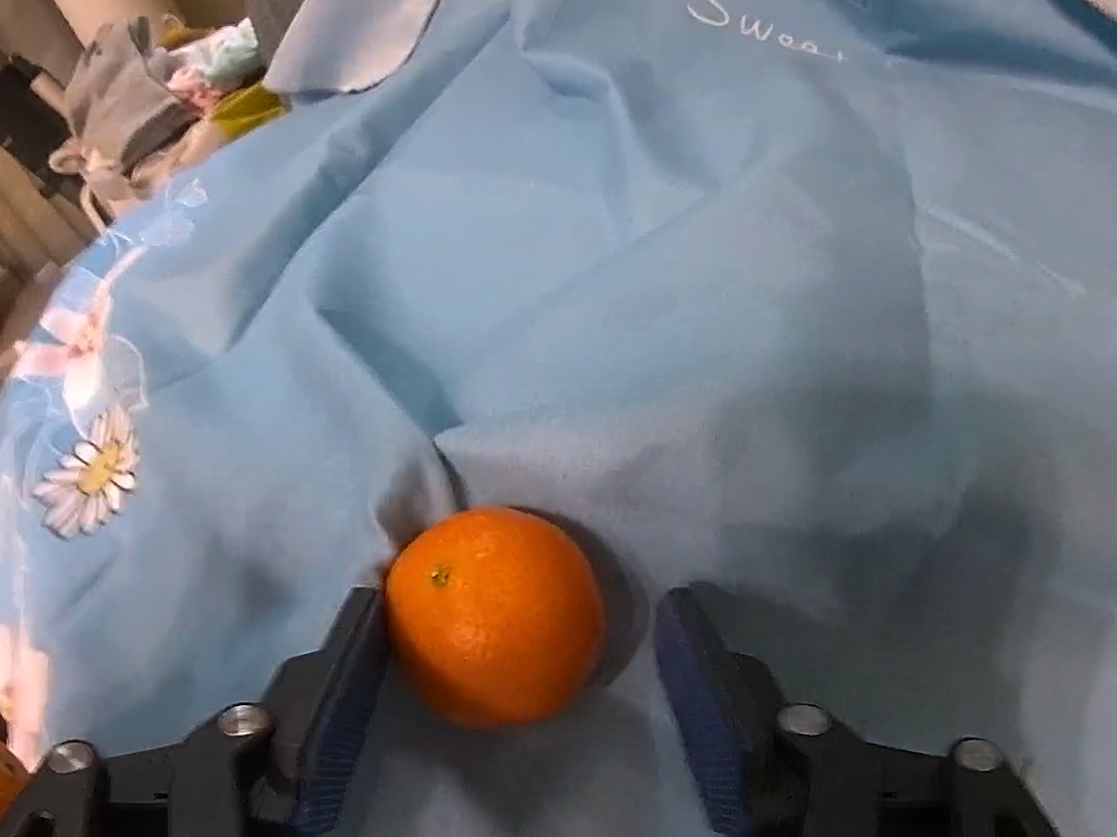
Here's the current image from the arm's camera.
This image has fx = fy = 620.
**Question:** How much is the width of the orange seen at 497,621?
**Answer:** 4.0 cm

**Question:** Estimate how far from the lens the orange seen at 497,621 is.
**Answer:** 10.3 cm

